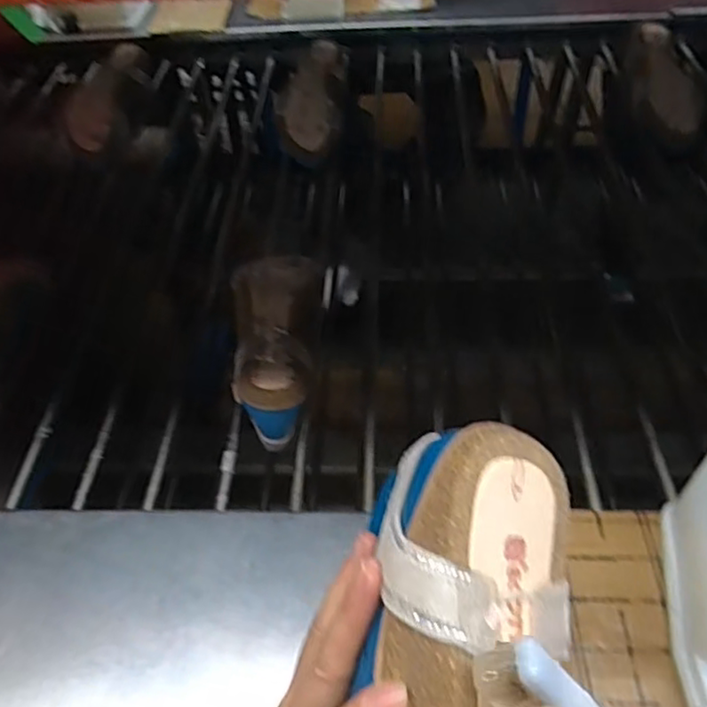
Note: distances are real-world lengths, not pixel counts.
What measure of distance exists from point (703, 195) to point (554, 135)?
36.7 cm

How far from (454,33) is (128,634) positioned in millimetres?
1139

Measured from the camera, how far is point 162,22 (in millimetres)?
1191

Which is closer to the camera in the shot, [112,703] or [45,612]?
[112,703]

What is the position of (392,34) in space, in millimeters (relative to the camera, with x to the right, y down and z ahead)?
(73, -604, 1190)

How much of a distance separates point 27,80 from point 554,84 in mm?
975

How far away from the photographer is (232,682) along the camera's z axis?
0.414 meters

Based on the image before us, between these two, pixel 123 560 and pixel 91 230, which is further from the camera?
pixel 91 230

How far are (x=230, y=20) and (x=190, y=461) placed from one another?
81.7 centimetres

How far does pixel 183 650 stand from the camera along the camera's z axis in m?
0.427

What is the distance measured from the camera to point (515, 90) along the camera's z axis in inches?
46.77

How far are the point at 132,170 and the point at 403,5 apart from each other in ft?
2.019

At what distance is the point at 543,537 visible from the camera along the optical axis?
23.7 centimetres

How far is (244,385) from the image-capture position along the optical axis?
0.573 meters

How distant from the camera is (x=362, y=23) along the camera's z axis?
3.866ft

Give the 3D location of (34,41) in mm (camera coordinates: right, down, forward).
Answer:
(-574, -561, 1130)

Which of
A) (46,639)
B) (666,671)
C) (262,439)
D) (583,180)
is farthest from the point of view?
(583,180)

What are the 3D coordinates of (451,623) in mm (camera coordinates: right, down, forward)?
(33, 91, 211)

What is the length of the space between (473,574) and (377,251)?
965mm

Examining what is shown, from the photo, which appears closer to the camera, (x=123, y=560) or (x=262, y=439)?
(x=123, y=560)

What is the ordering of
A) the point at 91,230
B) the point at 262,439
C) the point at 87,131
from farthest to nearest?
the point at 87,131 > the point at 91,230 > the point at 262,439

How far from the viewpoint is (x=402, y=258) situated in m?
1.138

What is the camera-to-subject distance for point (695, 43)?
1128 mm
